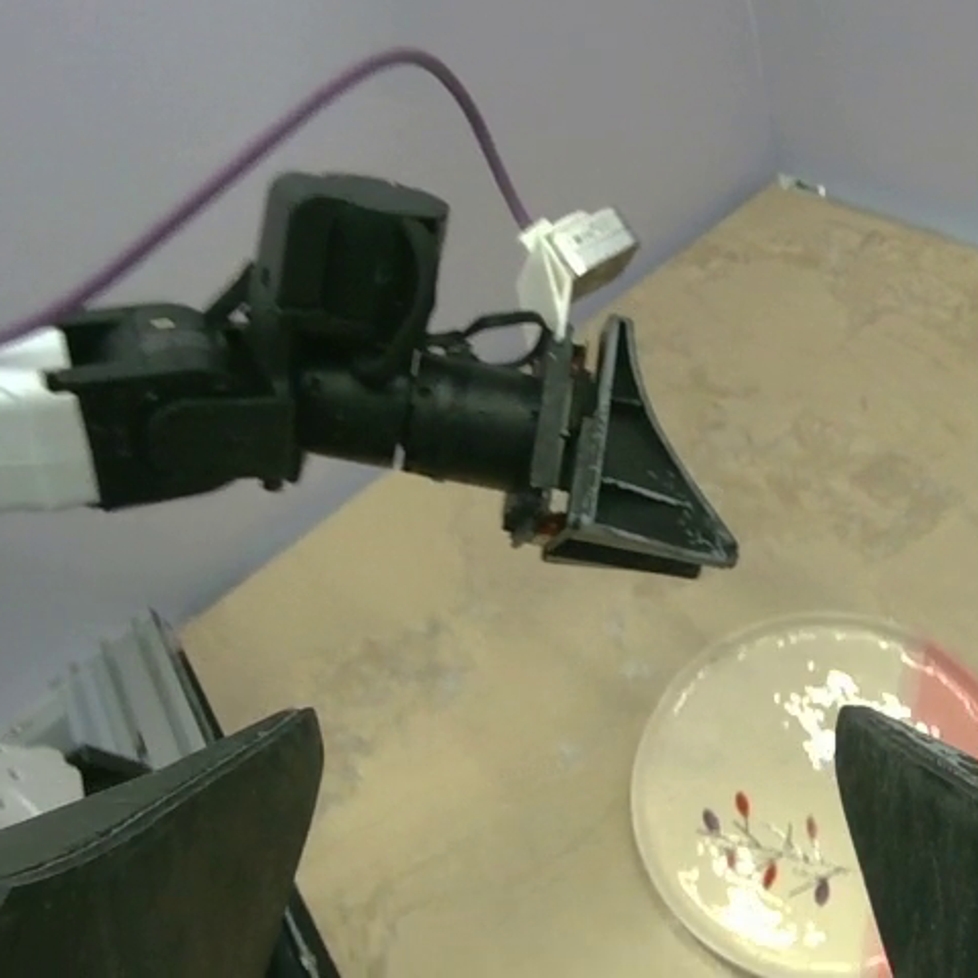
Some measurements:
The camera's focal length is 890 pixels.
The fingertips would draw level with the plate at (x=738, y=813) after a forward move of 16.3 cm.
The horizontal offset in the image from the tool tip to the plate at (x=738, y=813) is 9.1 cm right.
